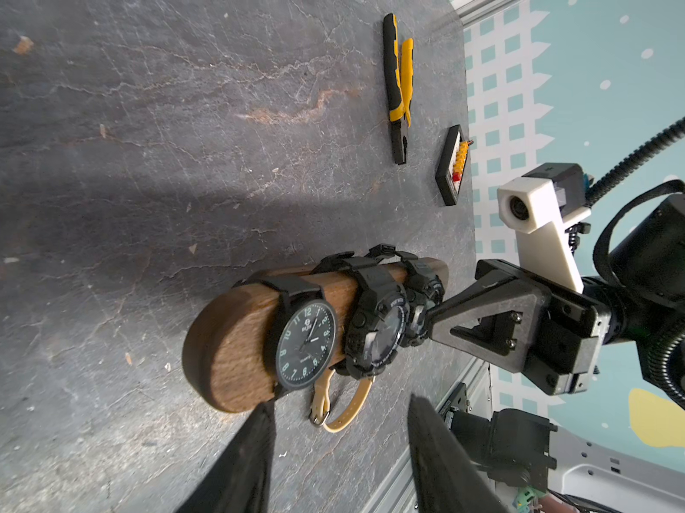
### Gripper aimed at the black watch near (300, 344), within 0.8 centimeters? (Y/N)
N

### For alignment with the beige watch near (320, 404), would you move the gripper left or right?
Left

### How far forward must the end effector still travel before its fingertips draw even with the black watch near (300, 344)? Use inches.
1.5 inches

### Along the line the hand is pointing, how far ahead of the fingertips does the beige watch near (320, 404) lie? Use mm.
105 millimeters

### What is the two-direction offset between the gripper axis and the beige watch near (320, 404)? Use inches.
Left: 0.7 inches, then down: 5.2 inches

